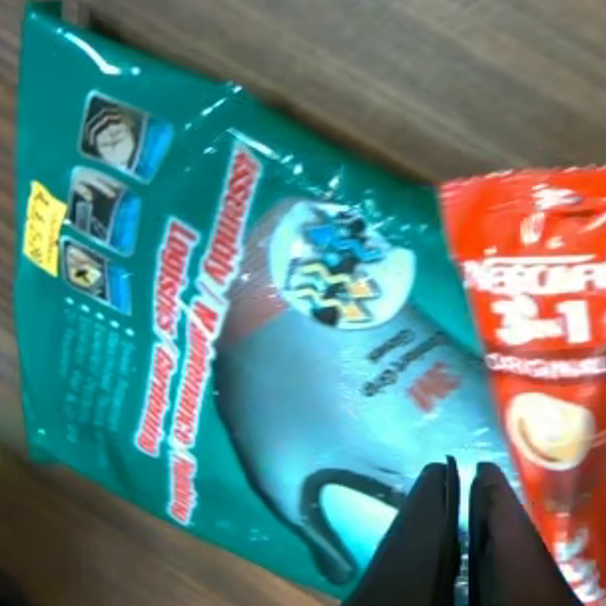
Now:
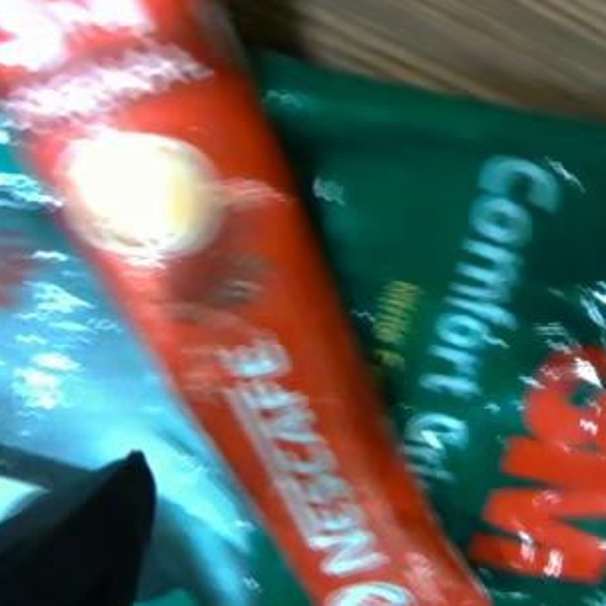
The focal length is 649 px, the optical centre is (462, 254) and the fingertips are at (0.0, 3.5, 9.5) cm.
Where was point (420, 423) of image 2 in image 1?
out of view
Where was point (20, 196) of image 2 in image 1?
[459, 343]
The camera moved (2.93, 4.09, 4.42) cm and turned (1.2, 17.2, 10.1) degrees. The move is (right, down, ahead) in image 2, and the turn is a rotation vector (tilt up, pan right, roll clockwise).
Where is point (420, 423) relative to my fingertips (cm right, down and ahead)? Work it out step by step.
In image 1: out of view, so can't triangulate
Depth ≈ 12.0 cm
Right of the camera = (x - centre x) × depth / focal length = (420 - 462) × 12.0 / 649 = -0.8 cm
Down from the camera = (y - centre y) × depth / focal length = (423 - 254) × 12.0 / 649 = 3.1 cm
Offset = (right, down, depth) - fingertips = (-0.8, 3.1, 12.0) - (0.0, 3.5, 9.5) = (-0.8, -0.4, 2.5) cm
Between the fingers? no
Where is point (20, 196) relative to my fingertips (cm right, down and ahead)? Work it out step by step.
In image 1: (459, 343)
Lens distortion: small
Corrected for the turn = (459, 343) rotated by (-1.2, -17.2, -10.1) degrees = (277, 378)
Disparity in x = 277 - 20 = 257 px
Pixels from centre = 277 - 462 = -185 px
Depth = (focal length × move right - pixels from centre × move ahead) / disparity = (649 × 2.93 - (-185) × 4.42) / 257 = (1901.57 - (-817.7)) / 257 = 2719.27 / 257 = 10.6 cm
Right of the camera = (x - centre x) × depth / focal length = (20 - 462) × 10.6 / 649 = -7.2 cm
Down from the camera = (y - centre y) × depth / focal length = (196 - 254) × 10.6 / 649 = -0.9 cm
Offset = (right, down, depth) - fingertips = (-7.2, -0.9, 10.6) - (0.0, 3.5, 9.5) = (-7.2, -4.4, 1.1) cm
Between the fingers? no
